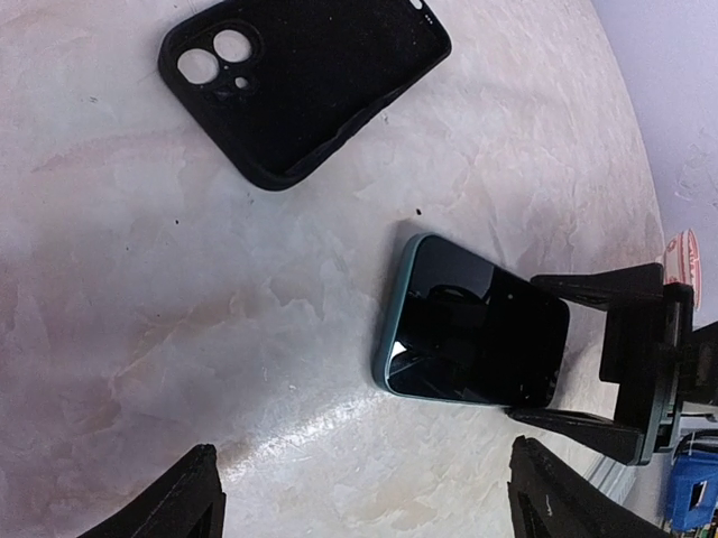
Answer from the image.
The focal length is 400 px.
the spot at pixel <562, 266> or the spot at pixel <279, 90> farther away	The spot at pixel <562, 266>.
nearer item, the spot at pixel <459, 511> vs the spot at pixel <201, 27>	The spot at pixel <201, 27>.
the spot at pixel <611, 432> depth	174 mm.
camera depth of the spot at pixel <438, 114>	199 mm.
